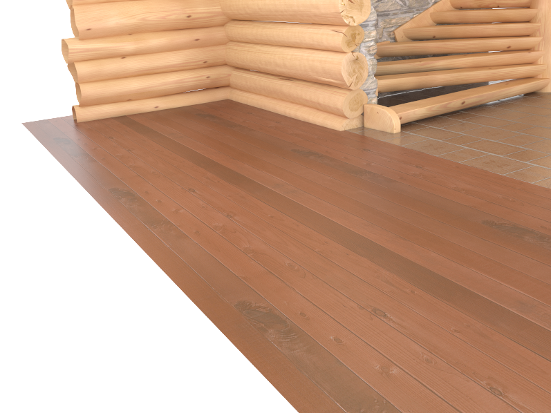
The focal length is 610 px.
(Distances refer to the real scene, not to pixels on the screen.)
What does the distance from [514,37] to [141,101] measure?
5.37 metres

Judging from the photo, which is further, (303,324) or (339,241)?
(339,241)

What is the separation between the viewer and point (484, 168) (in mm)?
5437

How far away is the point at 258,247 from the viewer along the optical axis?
417 cm

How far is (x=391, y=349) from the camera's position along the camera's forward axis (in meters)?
2.92

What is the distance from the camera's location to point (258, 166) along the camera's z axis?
6.00 metres

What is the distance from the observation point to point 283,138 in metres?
7.01

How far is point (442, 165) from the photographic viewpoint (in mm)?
5621

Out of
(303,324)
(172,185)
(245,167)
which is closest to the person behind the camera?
(303,324)

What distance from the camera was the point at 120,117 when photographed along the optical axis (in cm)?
883

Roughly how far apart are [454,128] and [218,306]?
4.43m

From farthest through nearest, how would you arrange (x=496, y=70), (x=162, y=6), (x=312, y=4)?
1. (x=162, y=6)
2. (x=496, y=70)
3. (x=312, y=4)

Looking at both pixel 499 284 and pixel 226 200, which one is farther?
pixel 226 200

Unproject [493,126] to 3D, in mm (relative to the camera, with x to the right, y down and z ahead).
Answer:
(2468, -910, 6873)

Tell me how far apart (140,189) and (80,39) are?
12.5 ft

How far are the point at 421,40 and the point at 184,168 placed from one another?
4.68 metres

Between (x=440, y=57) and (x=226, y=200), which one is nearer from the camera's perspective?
(x=226, y=200)

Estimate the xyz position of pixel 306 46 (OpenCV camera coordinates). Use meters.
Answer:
(0.38, -1.96, 7.53)

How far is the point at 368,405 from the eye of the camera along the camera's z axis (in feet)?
8.38

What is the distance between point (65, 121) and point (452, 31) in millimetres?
5634

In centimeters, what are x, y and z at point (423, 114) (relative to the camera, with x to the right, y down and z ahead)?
(174, -109, 719)

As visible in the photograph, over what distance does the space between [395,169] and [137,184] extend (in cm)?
239

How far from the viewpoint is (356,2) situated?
6.71m
